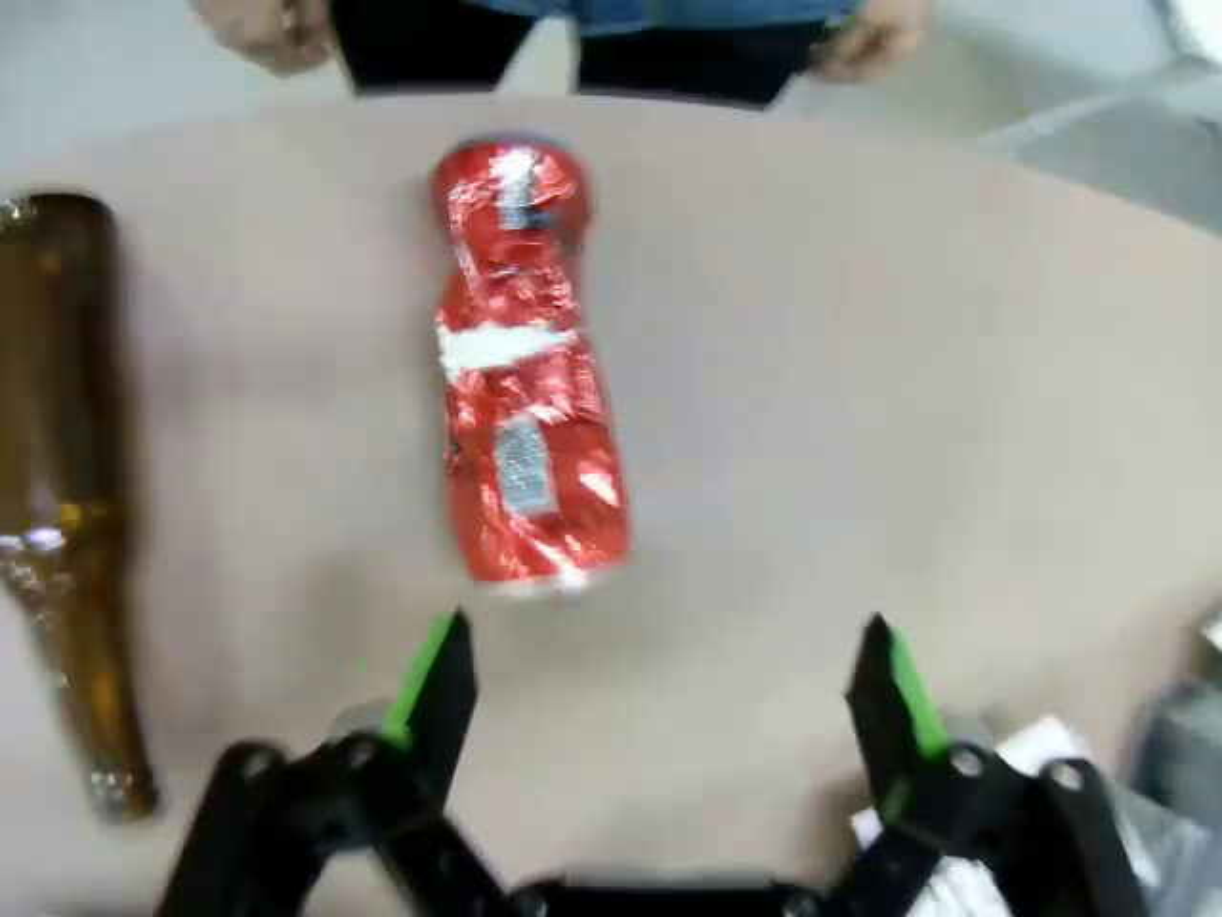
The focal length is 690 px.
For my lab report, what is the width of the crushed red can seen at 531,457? 45 mm
